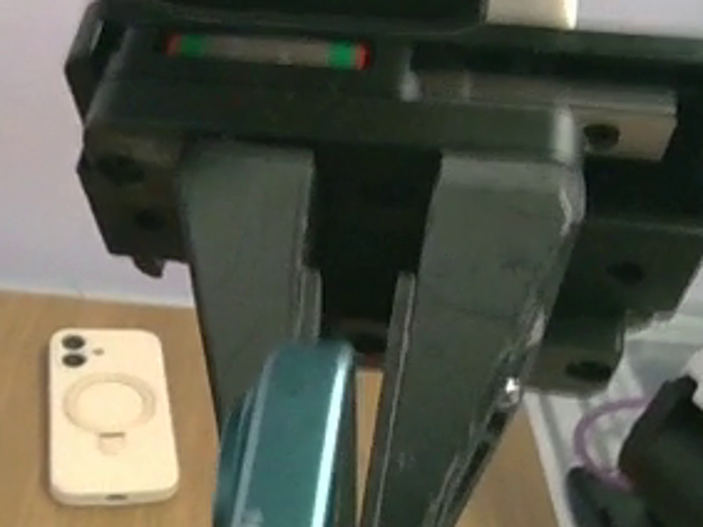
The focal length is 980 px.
farther item, the spot at [85, 277] vs the spot at [88, 150]: spot at [85, 277]
deeper of the spot at [58, 376] and the spot at [642, 481]: spot at [58, 376]
the spot at [671, 187] depth value (meters): 0.154
the spot at [276, 389] camera depth (meters): 0.088
